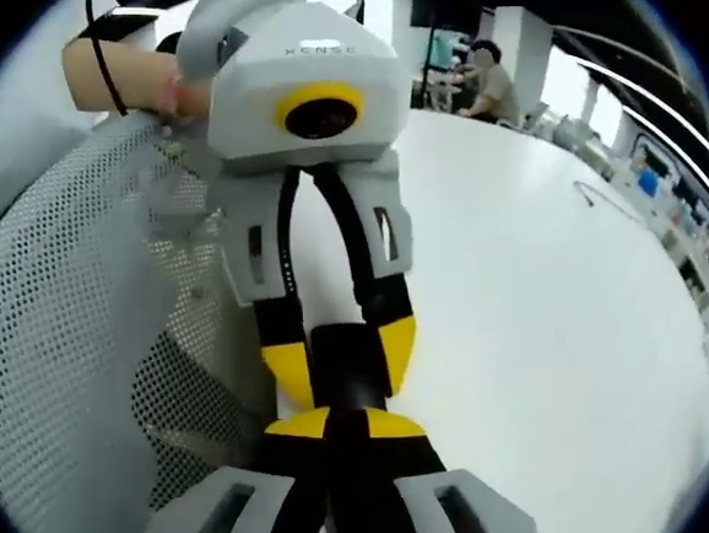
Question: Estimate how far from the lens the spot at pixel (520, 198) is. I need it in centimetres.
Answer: 33.5 cm or so.

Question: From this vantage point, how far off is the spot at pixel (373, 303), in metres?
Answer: It's roughly 0.117 m from the lens.

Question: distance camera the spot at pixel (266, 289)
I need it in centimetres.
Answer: I'd estimate 10.7 cm.

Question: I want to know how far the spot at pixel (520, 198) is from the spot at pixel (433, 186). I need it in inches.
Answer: Looks like 6.1 in.

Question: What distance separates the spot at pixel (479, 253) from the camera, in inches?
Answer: Maybe 9.3 in.

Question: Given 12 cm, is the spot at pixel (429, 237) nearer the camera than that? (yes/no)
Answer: no

